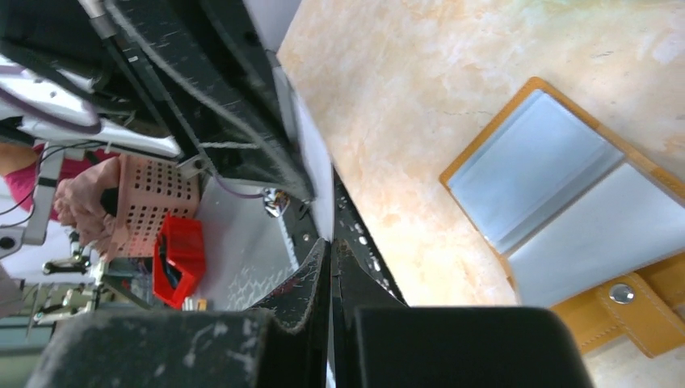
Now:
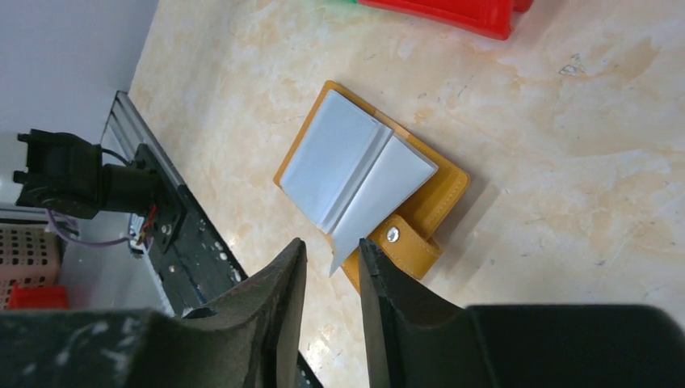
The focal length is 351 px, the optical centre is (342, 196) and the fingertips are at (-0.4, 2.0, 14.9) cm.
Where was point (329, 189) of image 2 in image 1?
[516, 207]
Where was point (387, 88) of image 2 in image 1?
[624, 98]
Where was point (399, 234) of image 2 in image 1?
[634, 296]
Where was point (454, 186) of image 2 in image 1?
out of view
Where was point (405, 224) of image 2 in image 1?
[647, 288]
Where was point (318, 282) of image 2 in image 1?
[478, 303]
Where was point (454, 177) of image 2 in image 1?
out of view
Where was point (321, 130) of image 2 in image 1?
[515, 136]
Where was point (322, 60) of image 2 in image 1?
[526, 49]
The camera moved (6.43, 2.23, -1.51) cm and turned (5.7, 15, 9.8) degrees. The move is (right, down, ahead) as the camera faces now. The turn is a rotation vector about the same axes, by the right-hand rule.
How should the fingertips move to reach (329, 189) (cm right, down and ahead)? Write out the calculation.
Same point in image 1: (516, 207)
Lens distortion: small
Without the rotation = (516, 207) rotated by (-5.7, -15, -9.8) degrees = (416, 220)
Shift in x = 416 - 329 = 87 px
Pixels from centre = 416 - 342 = 74 px
Depth = (focal length * move right - pixels from centre * move ahead) / shift = (351 * 6.43 - 74 * (-1.51)) / 87 = (2256.93 - (-111.74)) / 87 = 2368.67 / 87 = 27.2 cm
Right of the camera = (x - centre x) * depth / focal length = (329 - 342) * 27.2 / 351 = -1.0 cm
Down from the camera = (y - centre y) * depth / focal length = (189 - 196) * 27.2 / 351 = -0.5 cm
Offset = (right, down, depth) - fingertips = (-1.0, -0.5, 27.2) - (-0.4, 2.0, 14.9) = (-0.6, -2.5, 12.3) cm
Between the fingers? no
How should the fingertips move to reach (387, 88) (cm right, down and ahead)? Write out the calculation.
Same point in image 1: (624, 98)
Lens distortion: small
Without the rotation = (624, 98) rotated by (-5.7, -15, -9.8) degrees = (479, 114)
Shift in x = 479 - 387 = 92 px
Pixels from centre = 479 - 342 = 137 px
Depth = (focal length * move right - pixels from centre * move ahead) / shift = (351 * 6.43 - 137 * (-1.51)) / 92 = (2256.93 - (-206.87)) / 92 = 2463.8 / 92 = 26.8 cm
Right of the camera = (x - centre x) * depth / focal length = (387 - 342) * 26.8 / 351 = 3.4 cm
Down from the camera = (y - centre y) * depth / focal length = (88 - 196) * 26.8 / 351 = -8.2 cm
Offset = (right, down, depth) - fingertips = (3.4, -8.2, 26.8) - (-0.4, 2.0, 14.9) = (3.8, -10.2, 11.9) cm
Between the fingers? no
